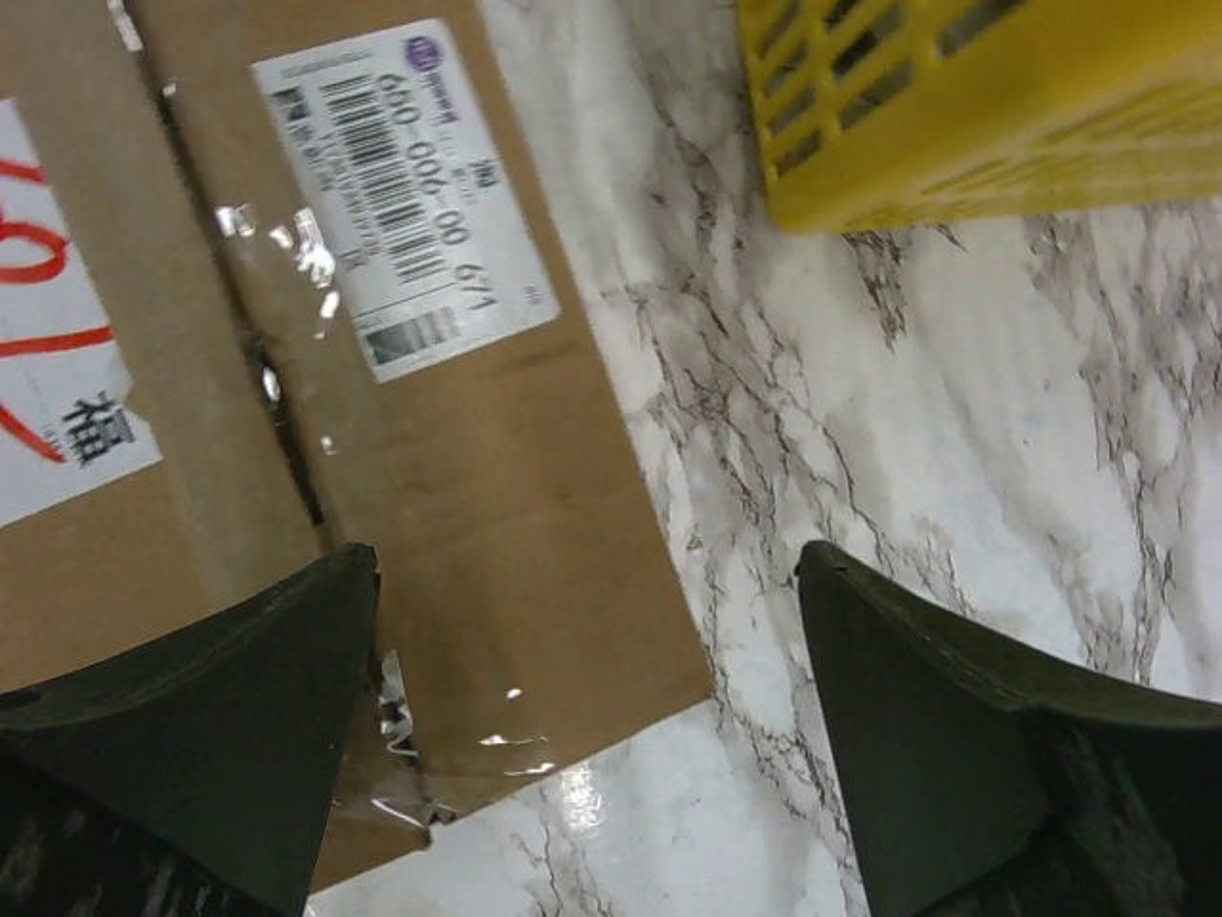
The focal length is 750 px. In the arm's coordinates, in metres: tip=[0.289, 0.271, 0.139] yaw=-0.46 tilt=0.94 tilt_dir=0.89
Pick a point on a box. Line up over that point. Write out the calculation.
Box: at (537, 621)
Going straight down, the gripper lands at: (555, 550)
Error right in the image ~ -0.005 m
Error up in the image ~ -0.016 m
Image right, in the arm's axes = (cos(yaw), sin(yaw)) = (cos(-0.46), sin(-0.46)) = (0.896, -0.444)
Image up, in the arm's axes = (-sin(yaw), cos(yaw)) = (0.444, 0.896)
Move = error right * image right + error up * image up = -0.005 * (0.896, -0.444) + (-0.016) * (0.444, 0.896) = (-0.012, -0.012) m
New position = tip + move = (0.289, 0.271) + (-0.012, -0.012) = (0.277, 0.259) m
Distance to move = sqrt((-0.012)**2 + (-0.012)**2) = 0.017 m
Lined up before the move (within 0.02 m)? 0.017 < 0.02, so yes
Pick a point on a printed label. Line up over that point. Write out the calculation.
Printed label: at (375, 113)
Going straight down, the gripper lands at: (555, 550)
Error right in the image ~ -0.041 m
Error up in the image ~ 0.101 m
Image right, in the arm's axes = (cos(yaw), sin(yaw)) = (cos(-0.46), sin(-0.46)) = (0.896, -0.444)
Image up, in the arm's axes = (-sin(yaw), cos(yaw)) = (0.444, 0.896)
Move = error right * image right + error up * image up = -0.041 * (0.896, -0.444) + 0.101 * (0.444, 0.896) = (0.008, 0.109) m
New position = tip + move = (0.289, 0.271) + (0.008, 0.109) = (0.297, 0.380) m
Distance to move = sqrt(0.008**2 + 0.109**2) = 0.109 m
Lined up before the move (within 0.02 m)? 0.109 >= 0.02, so no
